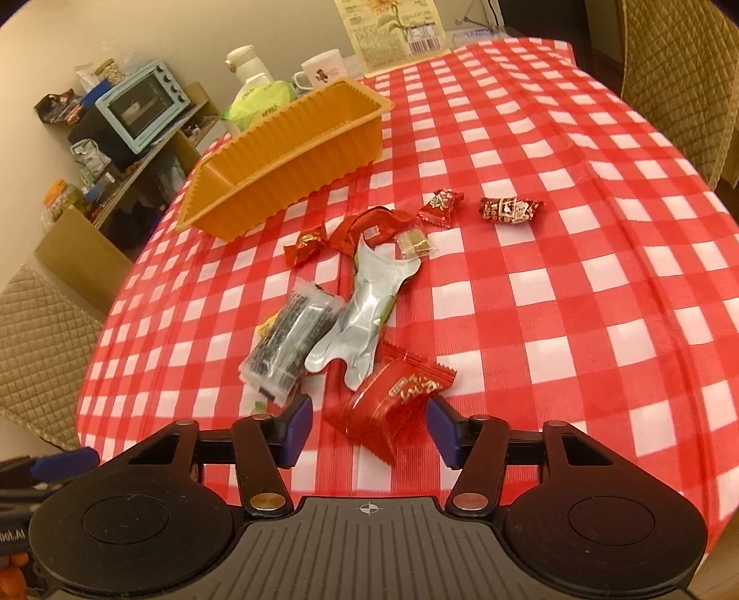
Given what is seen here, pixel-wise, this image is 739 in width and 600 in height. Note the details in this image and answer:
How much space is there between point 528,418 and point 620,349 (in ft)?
0.242

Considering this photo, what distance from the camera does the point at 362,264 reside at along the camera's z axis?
24.2cm

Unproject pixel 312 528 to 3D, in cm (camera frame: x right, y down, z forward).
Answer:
(-1.0, 3.6, 5.1)

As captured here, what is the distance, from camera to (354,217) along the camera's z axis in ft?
0.920

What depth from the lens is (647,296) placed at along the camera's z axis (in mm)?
174

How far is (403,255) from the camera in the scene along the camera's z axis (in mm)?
262

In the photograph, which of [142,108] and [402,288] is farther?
[142,108]

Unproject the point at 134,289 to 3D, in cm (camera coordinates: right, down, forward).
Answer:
(-37.1, -4.7, 45.5)

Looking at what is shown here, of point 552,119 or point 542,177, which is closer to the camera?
point 542,177

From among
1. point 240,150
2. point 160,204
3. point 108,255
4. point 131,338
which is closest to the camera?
point 131,338

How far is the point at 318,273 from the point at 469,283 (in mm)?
133

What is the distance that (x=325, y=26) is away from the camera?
974 millimetres

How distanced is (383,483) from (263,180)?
1.015ft

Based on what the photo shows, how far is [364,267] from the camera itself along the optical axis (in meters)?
0.241

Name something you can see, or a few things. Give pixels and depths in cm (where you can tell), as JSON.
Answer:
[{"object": "black-and-clear packet", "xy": [290, 341]}, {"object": "toaster oven", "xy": [142, 106], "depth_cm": 97.0}, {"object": "red snack packet", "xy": [393, 406], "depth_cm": 17.9}, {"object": "empty orange basket", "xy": [287, 156]}, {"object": "silver-green pouch", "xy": [364, 309], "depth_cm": 22.9}]

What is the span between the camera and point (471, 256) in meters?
0.248

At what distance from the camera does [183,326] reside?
1.118ft

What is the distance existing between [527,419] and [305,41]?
148.3 centimetres
